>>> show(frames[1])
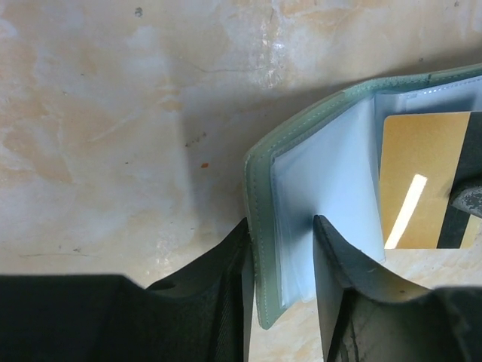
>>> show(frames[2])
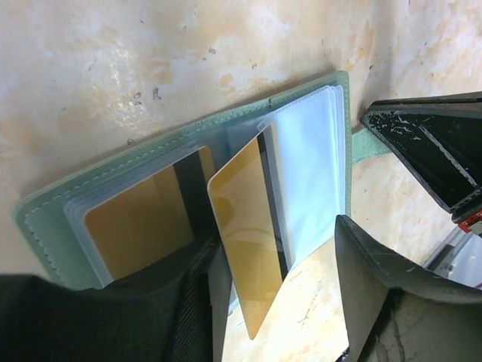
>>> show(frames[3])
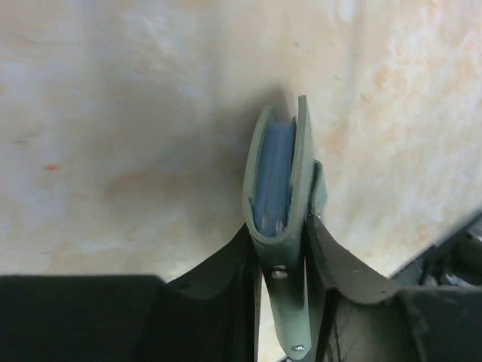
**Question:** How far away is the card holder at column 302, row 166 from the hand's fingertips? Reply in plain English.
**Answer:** It measures 4.5 centimeters.

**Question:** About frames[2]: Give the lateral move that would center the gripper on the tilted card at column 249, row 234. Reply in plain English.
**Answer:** It's 1.5 centimeters left.

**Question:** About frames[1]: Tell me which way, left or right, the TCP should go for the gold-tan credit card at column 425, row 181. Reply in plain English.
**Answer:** I'm going with right.

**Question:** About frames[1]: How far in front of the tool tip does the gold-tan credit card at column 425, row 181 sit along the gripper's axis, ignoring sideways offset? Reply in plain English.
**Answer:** 2.1 centimeters along the approach axis.

